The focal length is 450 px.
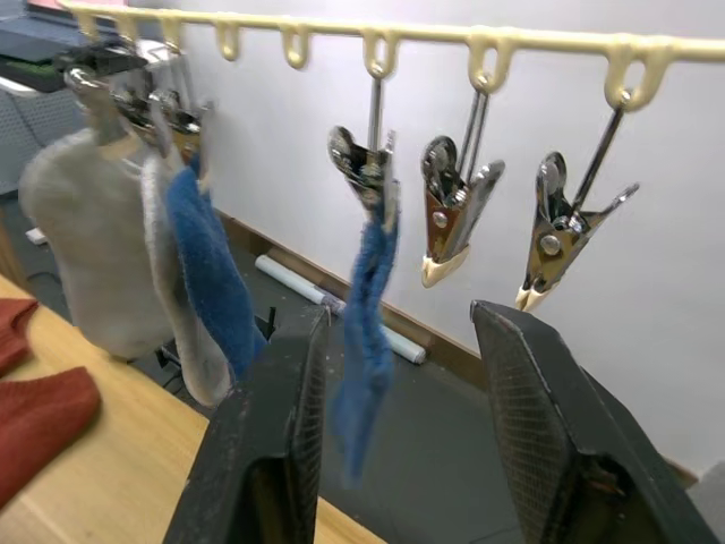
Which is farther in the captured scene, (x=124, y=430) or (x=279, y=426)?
(x=124, y=430)

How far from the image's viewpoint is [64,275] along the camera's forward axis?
1.036 feet

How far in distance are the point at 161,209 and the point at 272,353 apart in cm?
18.4

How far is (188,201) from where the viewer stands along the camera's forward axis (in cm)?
21.4

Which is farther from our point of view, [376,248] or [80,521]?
[80,521]

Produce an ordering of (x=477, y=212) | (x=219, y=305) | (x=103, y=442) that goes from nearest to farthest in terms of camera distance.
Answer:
(x=477, y=212) → (x=219, y=305) → (x=103, y=442)

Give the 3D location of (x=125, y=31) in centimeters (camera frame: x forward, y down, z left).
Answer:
(22.2, -12.0, 12.1)

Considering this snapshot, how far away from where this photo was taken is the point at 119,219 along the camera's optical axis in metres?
0.30

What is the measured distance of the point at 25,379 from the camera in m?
0.35

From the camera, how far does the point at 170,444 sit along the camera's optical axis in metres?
0.32

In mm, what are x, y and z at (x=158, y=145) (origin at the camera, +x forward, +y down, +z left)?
(236, -66, 111)

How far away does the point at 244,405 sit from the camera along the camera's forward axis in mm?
66

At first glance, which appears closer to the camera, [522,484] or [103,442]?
[522,484]

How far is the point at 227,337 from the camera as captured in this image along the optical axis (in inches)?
9.50

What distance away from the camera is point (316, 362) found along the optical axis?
82mm

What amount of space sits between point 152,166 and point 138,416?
199mm

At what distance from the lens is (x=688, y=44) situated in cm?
11.1

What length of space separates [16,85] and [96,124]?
0.87 metres

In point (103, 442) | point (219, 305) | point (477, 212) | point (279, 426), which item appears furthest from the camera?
point (103, 442)

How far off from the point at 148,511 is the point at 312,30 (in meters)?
0.30

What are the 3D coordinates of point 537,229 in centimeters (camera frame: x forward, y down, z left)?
(17.5, -1.5, -6.9)

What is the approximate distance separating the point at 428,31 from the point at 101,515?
0.33 meters
